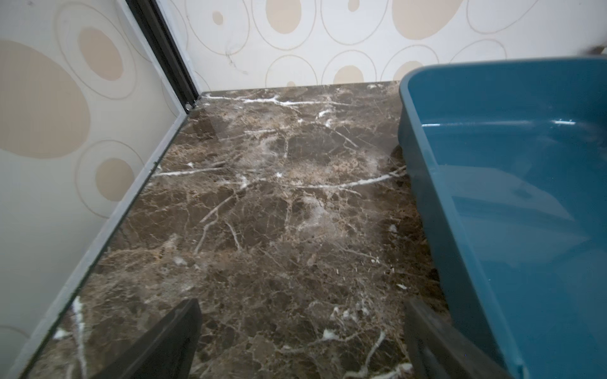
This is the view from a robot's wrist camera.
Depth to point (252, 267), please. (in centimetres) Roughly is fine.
19 cm.
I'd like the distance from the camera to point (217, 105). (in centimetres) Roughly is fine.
37 cm.
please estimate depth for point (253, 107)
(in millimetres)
358 mm.
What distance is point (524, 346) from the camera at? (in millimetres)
141 mm.
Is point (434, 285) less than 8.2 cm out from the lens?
No.
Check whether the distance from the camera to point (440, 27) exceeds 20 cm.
Yes.
